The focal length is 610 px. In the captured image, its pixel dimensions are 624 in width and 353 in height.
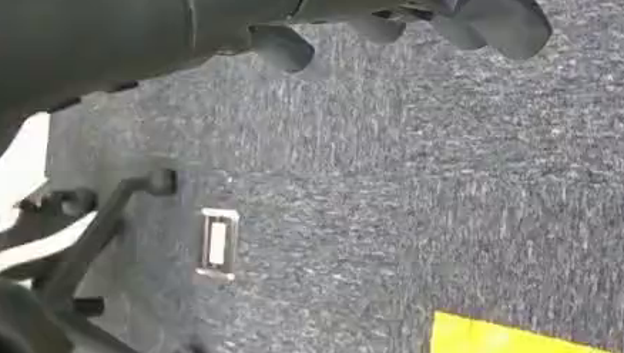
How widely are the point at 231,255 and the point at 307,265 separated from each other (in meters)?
0.167

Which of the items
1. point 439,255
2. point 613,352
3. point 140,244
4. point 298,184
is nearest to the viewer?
point 613,352

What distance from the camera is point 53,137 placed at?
1421 mm

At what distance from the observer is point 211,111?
0.995 m

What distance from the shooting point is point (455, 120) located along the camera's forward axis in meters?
0.656

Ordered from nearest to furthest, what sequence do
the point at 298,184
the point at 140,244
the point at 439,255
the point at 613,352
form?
the point at 613,352 → the point at 439,255 → the point at 298,184 → the point at 140,244

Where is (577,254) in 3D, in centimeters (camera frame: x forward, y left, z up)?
(54.2, -24.9, -7.2)

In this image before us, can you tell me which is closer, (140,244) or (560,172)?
(560,172)

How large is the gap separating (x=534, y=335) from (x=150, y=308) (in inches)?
28.87

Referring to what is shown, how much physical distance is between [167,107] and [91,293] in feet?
1.396

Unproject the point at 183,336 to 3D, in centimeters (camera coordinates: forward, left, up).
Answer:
(102.1, 20.8, -26.5)

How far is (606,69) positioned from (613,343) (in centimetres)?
25.2

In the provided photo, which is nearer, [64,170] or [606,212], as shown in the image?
[606,212]

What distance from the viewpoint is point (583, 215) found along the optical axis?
541 mm

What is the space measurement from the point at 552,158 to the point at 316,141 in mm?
332

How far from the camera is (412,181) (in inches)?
27.22

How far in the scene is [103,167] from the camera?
1244 mm

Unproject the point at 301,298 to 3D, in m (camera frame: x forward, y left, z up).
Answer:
(0.815, 0.012, -0.163)

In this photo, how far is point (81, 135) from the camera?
1.320m

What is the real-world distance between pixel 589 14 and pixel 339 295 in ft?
1.414

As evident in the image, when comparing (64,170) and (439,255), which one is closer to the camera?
(439,255)

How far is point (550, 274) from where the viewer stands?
55.9cm

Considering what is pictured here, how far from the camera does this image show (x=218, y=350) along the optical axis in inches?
37.33
